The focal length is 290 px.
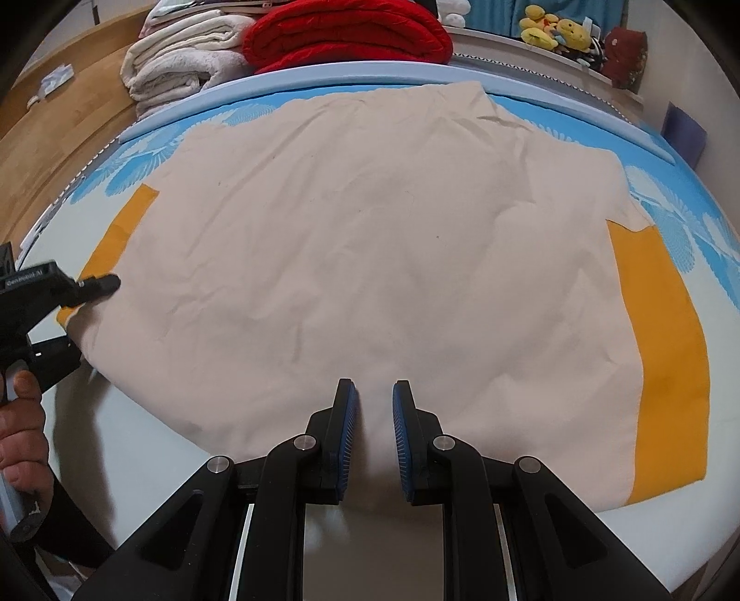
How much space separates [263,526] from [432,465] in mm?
49

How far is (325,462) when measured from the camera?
0.240 ft

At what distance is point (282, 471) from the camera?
0.213 feet

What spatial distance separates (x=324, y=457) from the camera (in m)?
0.07

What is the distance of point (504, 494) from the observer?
0.06 m

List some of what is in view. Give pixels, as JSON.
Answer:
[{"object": "large beige garment", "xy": [370, 258]}, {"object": "bed sheet", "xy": [153, 462]}]

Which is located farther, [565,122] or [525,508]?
[565,122]

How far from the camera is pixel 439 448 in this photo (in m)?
0.07

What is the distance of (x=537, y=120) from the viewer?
0.39 m

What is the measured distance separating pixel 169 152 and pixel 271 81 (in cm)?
30.2

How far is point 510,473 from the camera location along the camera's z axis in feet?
0.21

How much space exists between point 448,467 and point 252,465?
56mm

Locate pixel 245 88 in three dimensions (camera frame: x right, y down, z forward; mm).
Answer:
(-305, -547, 486)

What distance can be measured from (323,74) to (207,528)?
2.410 feet

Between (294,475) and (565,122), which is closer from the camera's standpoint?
(294,475)

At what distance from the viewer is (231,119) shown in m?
0.42

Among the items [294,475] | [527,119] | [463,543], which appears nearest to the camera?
[463,543]

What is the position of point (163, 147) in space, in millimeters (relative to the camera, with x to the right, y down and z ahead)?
(-443, -355, 414)
